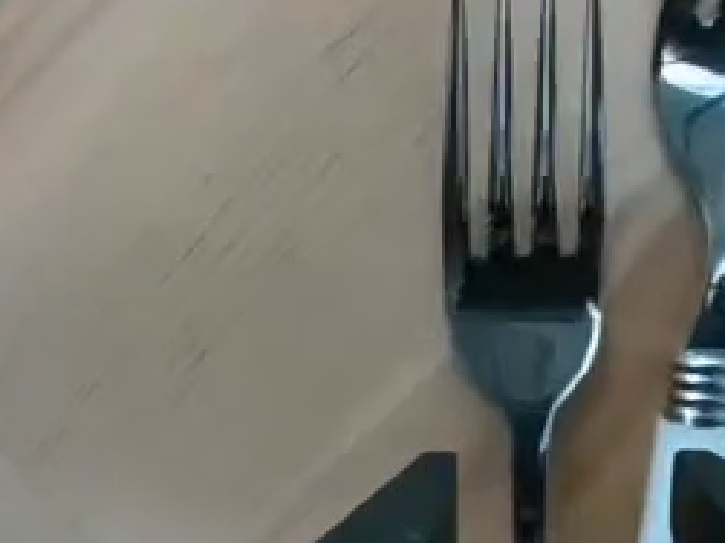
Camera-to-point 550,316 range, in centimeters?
I'd estimate 12.2 centimeters.
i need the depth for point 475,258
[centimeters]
It's about 12.5 centimeters away.
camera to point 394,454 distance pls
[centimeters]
13.1 centimeters or so.
